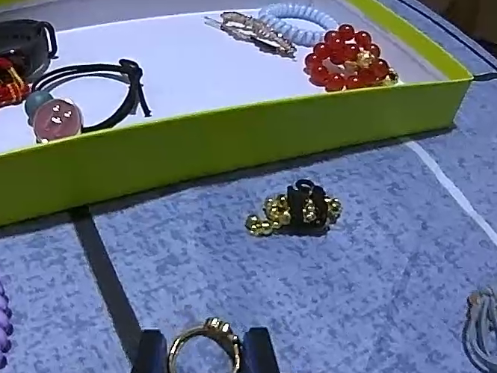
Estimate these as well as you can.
I'm curious how wide the black-and-gold bell charm is. Answer in centimetres. Return JSON. -> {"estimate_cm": 1.9}
How far apart are the black-and-gold bell charm at (295, 213) and the lime-green tray at (179, 152) in real space, point to point? Answer in centimetres. Return JSON. -> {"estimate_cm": 4.6}
how far away is the lime-green tray from the camera in this shot
Answer in centimetres. Return JSON. -> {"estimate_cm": 15.9}
